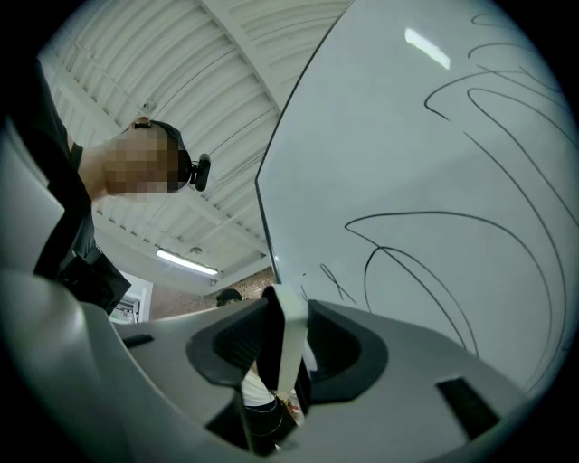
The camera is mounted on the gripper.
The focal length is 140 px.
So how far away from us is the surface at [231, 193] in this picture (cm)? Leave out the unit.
187.6
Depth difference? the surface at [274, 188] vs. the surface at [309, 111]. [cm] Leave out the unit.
11.2
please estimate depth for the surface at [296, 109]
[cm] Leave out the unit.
28.9
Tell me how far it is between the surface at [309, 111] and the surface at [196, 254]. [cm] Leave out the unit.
247.8
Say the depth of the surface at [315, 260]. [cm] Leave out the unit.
18.7
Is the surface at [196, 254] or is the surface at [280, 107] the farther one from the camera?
surface at [196, 254]
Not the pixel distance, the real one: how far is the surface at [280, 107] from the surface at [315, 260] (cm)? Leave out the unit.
155.8
